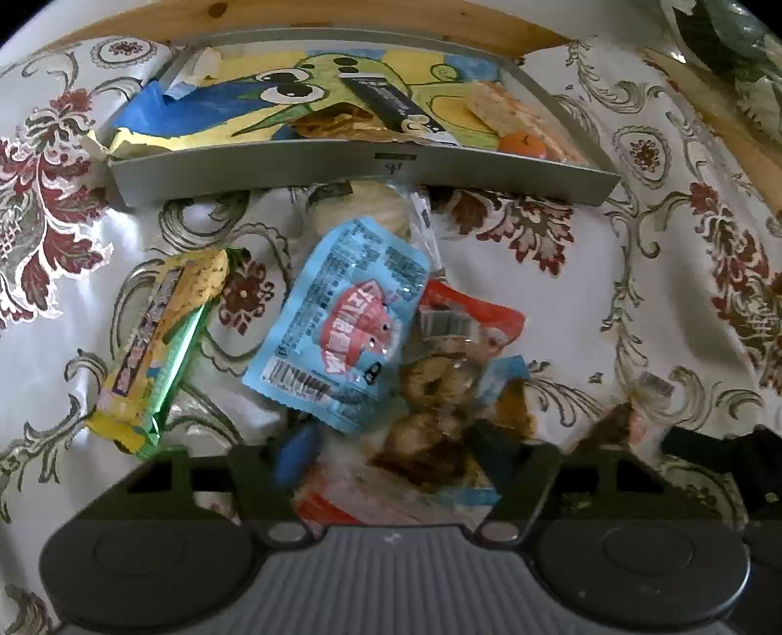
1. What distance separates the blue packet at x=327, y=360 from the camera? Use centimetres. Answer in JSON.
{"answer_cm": 15.0}
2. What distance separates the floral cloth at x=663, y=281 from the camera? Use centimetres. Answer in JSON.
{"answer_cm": 22.9}
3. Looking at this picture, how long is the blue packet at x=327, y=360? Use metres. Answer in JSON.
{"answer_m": 0.088}
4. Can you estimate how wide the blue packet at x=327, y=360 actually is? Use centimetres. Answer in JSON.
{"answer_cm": 5.6}
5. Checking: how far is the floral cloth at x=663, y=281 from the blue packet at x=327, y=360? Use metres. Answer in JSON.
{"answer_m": 0.262}
